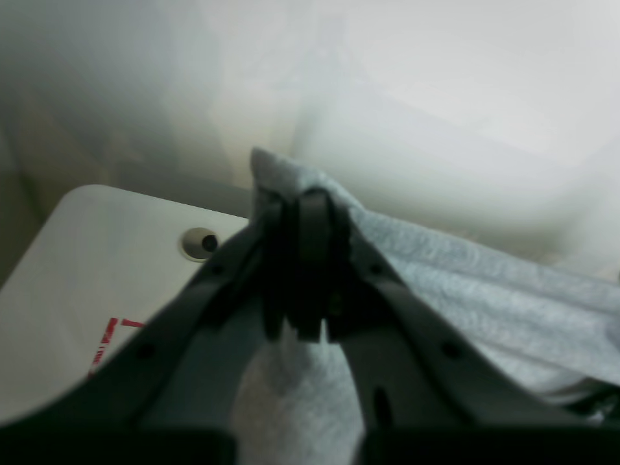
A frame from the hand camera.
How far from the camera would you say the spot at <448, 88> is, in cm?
~50.1 cm

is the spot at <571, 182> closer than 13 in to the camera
No

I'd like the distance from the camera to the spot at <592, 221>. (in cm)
~62.9 cm

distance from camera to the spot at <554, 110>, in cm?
~50.7 cm

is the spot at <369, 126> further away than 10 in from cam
Yes

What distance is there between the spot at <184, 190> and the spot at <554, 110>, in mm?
~623 mm

